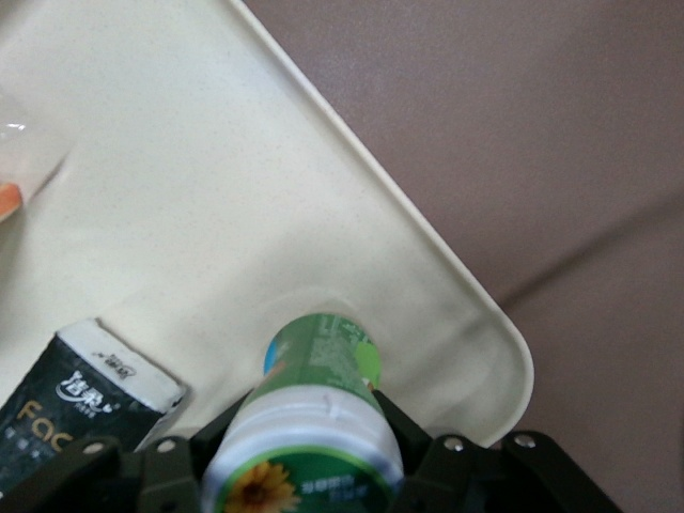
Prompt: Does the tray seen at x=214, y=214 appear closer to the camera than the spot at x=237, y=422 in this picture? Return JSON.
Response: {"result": false}

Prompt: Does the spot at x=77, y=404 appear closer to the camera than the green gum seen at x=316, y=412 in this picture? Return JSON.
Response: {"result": false}

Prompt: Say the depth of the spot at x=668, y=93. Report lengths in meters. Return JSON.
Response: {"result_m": 0.162}

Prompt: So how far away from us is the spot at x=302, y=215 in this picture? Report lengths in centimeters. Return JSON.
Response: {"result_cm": 17.3}

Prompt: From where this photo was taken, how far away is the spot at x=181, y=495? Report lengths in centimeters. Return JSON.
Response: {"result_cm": 7.9}

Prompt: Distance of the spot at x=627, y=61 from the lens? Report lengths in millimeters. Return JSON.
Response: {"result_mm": 161}

